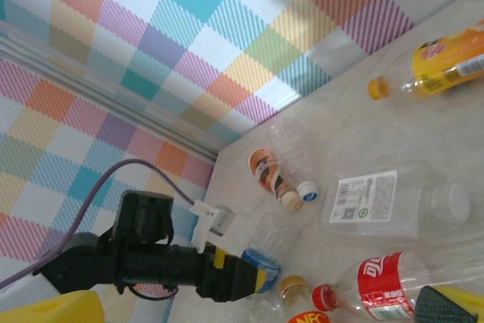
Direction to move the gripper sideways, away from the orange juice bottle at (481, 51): left.
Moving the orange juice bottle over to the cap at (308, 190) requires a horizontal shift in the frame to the left.
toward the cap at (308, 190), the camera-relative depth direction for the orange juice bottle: farther
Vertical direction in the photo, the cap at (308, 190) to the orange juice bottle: up.
